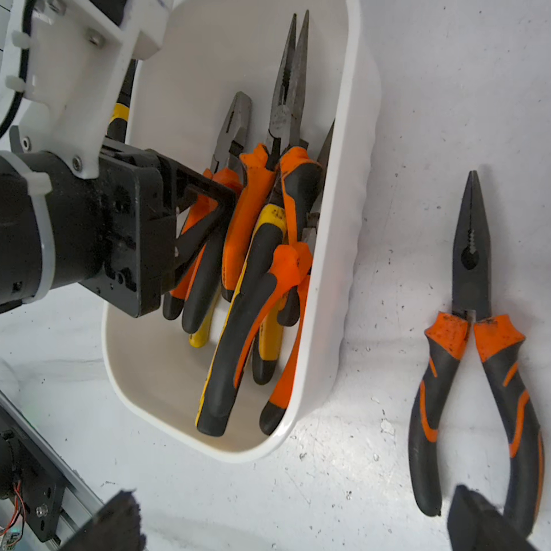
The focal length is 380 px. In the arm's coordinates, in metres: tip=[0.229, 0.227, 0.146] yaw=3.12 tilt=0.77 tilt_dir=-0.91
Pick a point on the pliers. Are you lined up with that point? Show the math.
Pliers: at (497, 335)
Spot straight below the gripper: (417, 425)
Error right in the image ~ 0.038 m
Error up in the image ~ 0.042 m
Image right, in the arm's axes = (cos(yaw), sin(yaw)) = (cos(3.12), sin(3.12)) = (-1.000, 0.022)
Image up, in the arm's axes = (-sin(yaw), cos(yaw)) = (-0.022, -1.000)
Move = error right * image right + error up * image up = 0.038 * (-1.000, 0.022) + 0.042 * (-0.022, -1.000) = (-0.039, -0.041) m
New position = tip + move = (0.229, 0.227) + (-0.039, -0.041) = (0.190, 0.186) m
Distance to move = sqrt((-0.039)**2 + (-0.041)**2) = 0.057 m
Lined up (within 0.02 m)? 0.057 >= 0.02, so no
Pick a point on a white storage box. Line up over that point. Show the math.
White storage box: at (219, 55)
Spot straight below the gripper: (417, 425)
Error right in the image ~ -0.122 m
Error up in the image ~ 0.219 m
Image right, in the arm's axes = (cos(yaw), sin(yaw)) = (cos(3.12), sin(3.12)) = (-1.000, 0.022)
Image up, in the arm's axes = (-sin(yaw), cos(yaw)) = (-0.022, -1.000)
Move = error right * image right + error up * image up = -0.122 * (-1.000, 0.022) + 0.219 * (-0.022, -1.000) = (0.117, -0.222) m
New position = tip + move = (0.229, 0.227) + (0.117, -0.222) = (0.346, 0.005) m
Distance to move = sqrt(0.117**2 + (-0.222)**2) = 0.251 m
Already lined up (within 0.02 m)? 0.251 >= 0.02, so no
